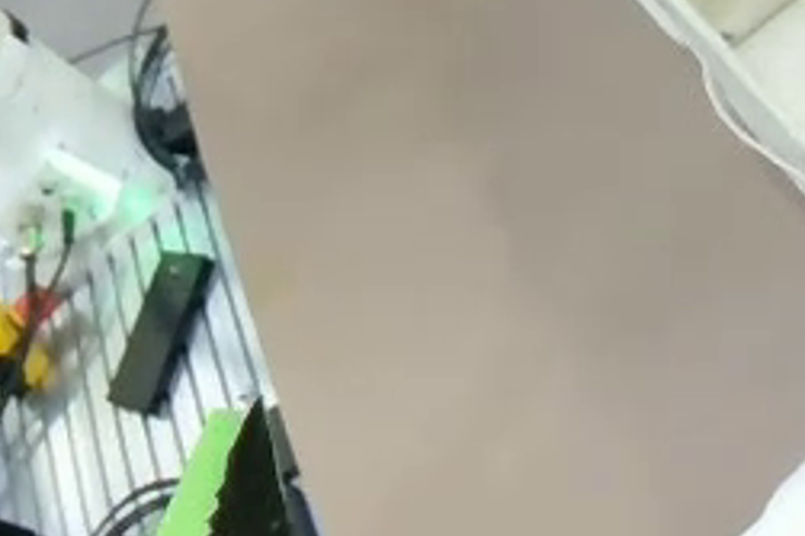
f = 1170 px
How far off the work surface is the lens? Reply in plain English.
The lens's height over the work surface is 535mm.

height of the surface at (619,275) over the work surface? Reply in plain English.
The surface at (619,275) is 0mm above the work surface.

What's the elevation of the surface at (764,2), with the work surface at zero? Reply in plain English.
The surface at (764,2) is 21mm above the work surface.

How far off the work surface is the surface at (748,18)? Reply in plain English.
The surface at (748,18) is 16mm above the work surface.

